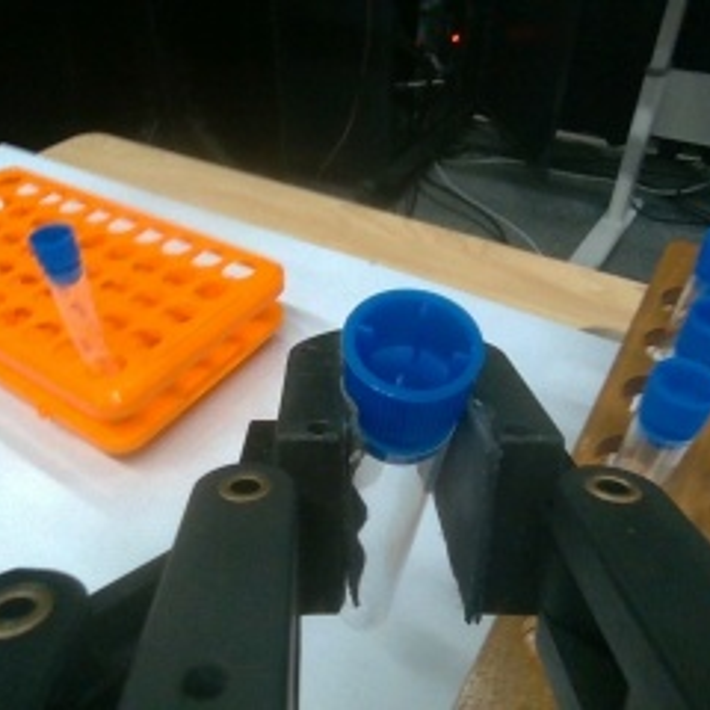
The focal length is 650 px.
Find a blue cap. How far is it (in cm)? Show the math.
Pixel: (412, 347)
Opposite edges: (414, 291), (414, 460)
Span in pixels = 460 − 291 = 169 px
Physical span ≈ 2.2 cm
Depth = focal length × physical span ÷ span in pixels = 650 × 2.2 ÷ 169 = 8.5 cm
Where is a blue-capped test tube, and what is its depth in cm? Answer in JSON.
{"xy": [54, 247], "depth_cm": 23.1}
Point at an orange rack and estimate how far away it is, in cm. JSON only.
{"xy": [187, 291], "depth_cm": 32.0}
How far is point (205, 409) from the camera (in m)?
0.325
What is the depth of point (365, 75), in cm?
149.9
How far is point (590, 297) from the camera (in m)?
0.422
